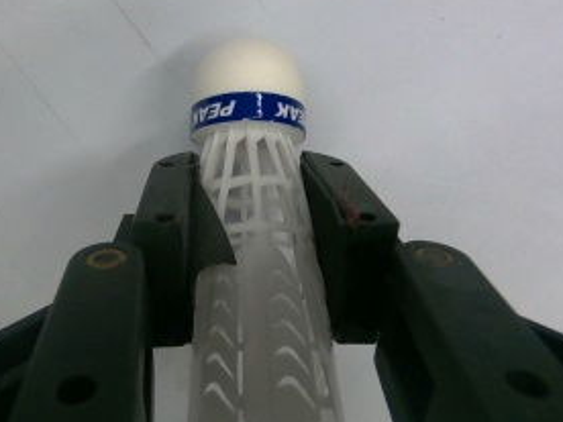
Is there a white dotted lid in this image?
No.

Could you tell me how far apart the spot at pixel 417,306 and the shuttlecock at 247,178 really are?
Around 3.5 cm, point to point.

